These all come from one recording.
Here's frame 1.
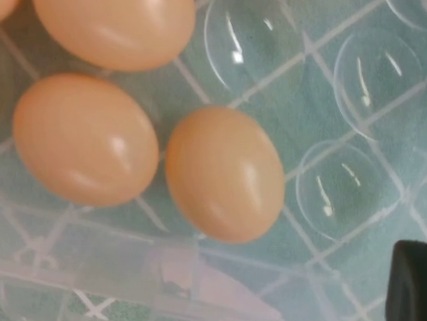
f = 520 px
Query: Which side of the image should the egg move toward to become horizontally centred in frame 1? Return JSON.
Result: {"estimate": "right"}
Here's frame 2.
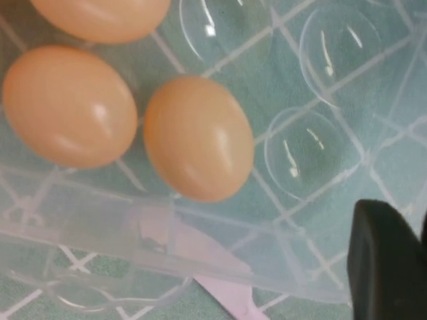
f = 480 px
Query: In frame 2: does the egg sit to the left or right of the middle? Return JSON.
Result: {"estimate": "left"}
